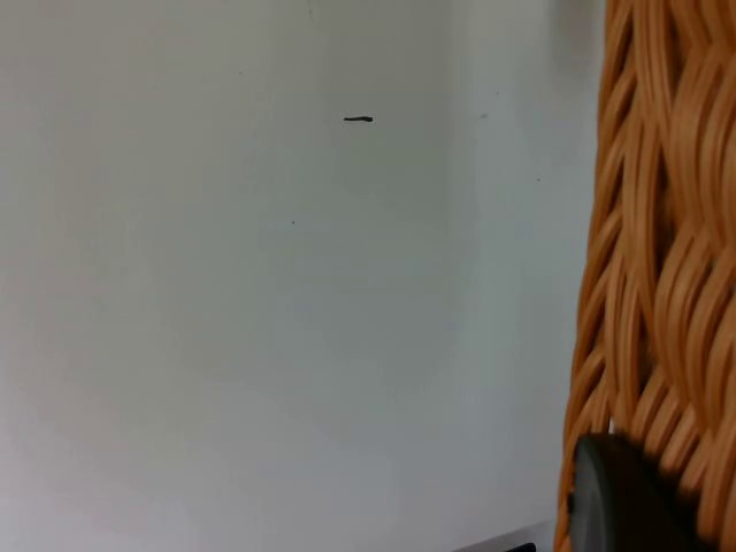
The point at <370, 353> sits 36 centimeters from the camera.
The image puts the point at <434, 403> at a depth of 38 centimeters.
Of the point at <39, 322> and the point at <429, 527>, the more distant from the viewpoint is the point at <429, 527>.
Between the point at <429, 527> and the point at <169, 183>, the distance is 23 centimeters.
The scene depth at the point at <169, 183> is 31 centimeters.
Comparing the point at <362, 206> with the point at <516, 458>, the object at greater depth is the point at <516, 458>.
